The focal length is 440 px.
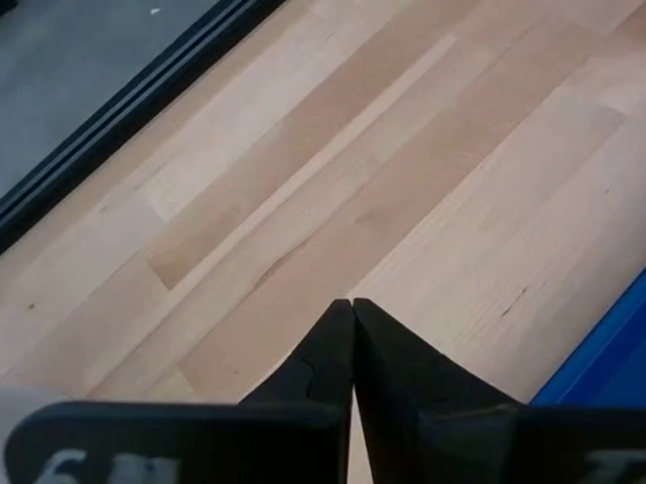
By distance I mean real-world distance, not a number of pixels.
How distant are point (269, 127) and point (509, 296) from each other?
0.714 feet

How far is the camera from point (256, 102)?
14.41 inches

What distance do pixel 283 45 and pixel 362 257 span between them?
219 millimetres

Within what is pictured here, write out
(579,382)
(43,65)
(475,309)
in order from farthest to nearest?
(43,65) → (475,309) → (579,382)

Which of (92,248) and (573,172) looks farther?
(92,248)

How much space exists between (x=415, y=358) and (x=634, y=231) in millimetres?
248

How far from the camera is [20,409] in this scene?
0.806 ft

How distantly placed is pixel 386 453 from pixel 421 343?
0.78 inches

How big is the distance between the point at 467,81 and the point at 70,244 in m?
0.337

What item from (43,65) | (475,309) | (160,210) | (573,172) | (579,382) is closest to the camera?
(579,382)

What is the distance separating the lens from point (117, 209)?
35.2 centimetres

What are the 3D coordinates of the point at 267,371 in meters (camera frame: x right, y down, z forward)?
(-0.035, 0.081, 0.271)

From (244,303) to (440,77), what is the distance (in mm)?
223

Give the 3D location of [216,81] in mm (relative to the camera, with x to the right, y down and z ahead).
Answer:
(-96, -144, 387)

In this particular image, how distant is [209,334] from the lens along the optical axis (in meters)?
0.290

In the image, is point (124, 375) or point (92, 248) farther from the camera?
point (92, 248)

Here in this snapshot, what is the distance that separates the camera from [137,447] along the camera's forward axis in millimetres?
34

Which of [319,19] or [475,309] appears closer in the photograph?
[475,309]

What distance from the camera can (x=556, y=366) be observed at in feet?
0.777

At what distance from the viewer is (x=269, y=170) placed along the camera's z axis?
0.334 meters

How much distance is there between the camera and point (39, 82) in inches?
80.14

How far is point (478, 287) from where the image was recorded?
263 mm

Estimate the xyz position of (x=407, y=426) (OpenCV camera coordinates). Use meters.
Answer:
(0.012, 0.026, 0.062)
